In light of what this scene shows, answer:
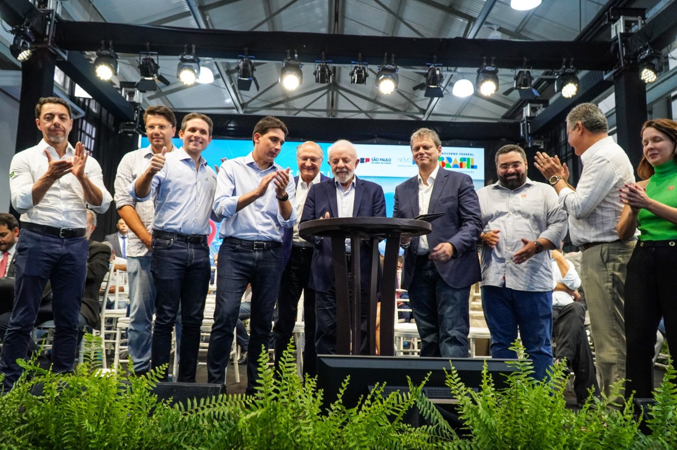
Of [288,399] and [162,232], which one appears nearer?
[288,399]

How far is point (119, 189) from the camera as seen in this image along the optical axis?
2.94 m

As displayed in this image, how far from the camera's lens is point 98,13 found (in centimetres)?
699

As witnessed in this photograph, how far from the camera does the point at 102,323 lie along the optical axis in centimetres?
380

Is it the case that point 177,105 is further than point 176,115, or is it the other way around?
point 177,105

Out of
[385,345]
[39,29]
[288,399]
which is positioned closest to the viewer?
[288,399]

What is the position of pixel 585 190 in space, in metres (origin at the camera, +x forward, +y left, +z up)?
(2.22, -1.06, 0.15)

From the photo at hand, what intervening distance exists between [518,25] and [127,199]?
600cm

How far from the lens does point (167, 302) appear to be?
244 cm

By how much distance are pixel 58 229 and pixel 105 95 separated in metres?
5.41

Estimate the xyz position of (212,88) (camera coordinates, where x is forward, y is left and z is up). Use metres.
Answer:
(9.83, 2.39, 2.59)

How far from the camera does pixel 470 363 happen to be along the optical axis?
1.48 meters

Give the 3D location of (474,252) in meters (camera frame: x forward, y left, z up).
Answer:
(2.54, -0.67, -0.13)

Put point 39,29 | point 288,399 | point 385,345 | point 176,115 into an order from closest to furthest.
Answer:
point 288,399 < point 385,345 < point 39,29 < point 176,115

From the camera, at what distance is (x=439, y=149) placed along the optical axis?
2707mm

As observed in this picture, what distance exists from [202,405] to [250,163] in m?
1.90

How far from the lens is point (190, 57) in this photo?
18.8 ft

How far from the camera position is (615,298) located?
2.17 metres

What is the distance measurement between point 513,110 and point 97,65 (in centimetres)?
713

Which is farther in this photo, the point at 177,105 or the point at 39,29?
the point at 177,105

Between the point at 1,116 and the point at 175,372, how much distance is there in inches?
252

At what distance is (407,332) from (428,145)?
142cm

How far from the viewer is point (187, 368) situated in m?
2.46
